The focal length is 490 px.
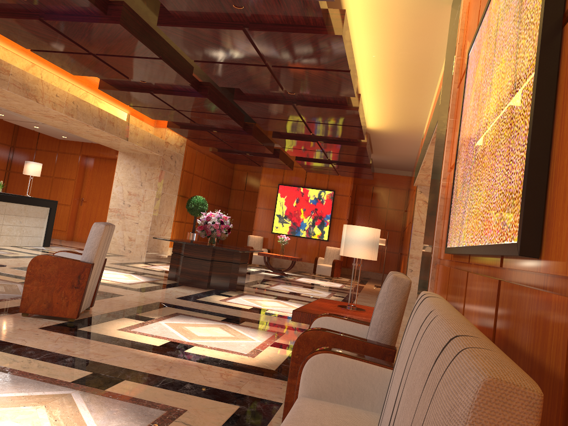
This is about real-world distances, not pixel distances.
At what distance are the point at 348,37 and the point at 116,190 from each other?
941 centimetres

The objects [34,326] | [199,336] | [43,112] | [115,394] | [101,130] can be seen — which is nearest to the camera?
[115,394]

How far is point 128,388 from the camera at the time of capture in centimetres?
311

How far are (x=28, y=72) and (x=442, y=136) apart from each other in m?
7.32

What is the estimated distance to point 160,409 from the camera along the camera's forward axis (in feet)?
9.29

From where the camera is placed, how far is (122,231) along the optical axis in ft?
43.0

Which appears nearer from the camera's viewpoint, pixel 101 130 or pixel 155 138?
pixel 101 130

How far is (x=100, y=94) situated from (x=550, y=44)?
10.5 m

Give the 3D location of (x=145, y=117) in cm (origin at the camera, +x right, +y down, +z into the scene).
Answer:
(-358, -196, 1270)

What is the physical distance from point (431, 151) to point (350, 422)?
636cm

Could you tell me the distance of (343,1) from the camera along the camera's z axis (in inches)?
250

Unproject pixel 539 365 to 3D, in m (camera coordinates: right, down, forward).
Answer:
(0.69, 0.47, 1.33)

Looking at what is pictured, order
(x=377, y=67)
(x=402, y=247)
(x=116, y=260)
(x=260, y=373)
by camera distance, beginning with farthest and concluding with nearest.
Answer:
(x=402, y=247) > (x=116, y=260) > (x=377, y=67) > (x=260, y=373)

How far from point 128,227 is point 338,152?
19.3 ft

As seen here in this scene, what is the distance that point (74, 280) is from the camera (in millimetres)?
4635

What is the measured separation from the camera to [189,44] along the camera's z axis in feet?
20.2

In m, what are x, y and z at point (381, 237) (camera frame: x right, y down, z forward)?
(3.65, 1.64, 18.45)

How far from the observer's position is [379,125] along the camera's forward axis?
12364mm

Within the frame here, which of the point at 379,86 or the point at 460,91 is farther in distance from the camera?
the point at 379,86

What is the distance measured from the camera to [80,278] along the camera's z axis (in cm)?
464

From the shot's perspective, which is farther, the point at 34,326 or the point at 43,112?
the point at 43,112

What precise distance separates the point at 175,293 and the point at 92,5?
4.14 metres

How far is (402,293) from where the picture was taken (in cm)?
278
